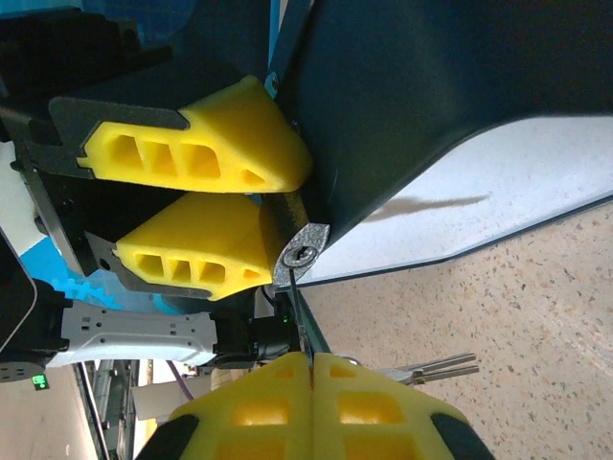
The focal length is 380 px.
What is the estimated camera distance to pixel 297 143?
0.120m

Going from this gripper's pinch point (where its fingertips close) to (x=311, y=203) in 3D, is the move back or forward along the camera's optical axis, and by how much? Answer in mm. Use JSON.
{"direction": "forward", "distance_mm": 19}

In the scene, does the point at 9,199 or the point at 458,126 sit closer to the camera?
the point at 458,126

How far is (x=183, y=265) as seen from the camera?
13.8 centimetres

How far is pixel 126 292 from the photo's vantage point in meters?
0.837

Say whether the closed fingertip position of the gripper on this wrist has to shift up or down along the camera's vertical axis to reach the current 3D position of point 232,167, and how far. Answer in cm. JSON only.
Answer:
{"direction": "up", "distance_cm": 5.4}

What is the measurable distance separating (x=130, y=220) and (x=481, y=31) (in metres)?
0.130

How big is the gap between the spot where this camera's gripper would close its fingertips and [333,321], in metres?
0.368

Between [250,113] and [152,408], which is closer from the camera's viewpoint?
[250,113]

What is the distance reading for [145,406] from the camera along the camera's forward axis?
603.5 centimetres

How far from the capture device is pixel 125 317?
0.469m

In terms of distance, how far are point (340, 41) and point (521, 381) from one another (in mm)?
198

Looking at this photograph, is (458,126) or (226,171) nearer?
(458,126)

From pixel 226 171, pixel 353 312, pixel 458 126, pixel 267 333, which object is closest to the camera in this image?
pixel 458 126

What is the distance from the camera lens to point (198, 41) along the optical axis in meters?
0.661

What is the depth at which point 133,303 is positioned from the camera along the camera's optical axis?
0.831 metres

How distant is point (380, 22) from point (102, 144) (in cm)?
8.3

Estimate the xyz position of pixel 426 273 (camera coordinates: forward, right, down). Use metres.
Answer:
(0.273, 0.086, 0.029)

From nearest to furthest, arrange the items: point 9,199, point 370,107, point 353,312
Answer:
1. point 370,107
2. point 9,199
3. point 353,312

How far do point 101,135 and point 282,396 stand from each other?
3.44 inches

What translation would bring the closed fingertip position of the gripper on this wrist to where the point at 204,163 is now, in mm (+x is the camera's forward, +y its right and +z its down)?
(20, -33, -56)

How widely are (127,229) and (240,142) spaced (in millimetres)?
63

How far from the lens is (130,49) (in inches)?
5.59

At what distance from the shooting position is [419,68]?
0.066m

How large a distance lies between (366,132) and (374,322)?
0.295 m

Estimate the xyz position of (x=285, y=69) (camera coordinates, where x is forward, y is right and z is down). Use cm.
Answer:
(12.5, -0.7, -5.5)

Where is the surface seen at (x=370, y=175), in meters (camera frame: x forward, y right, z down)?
(0.086, 0.014, -0.013)
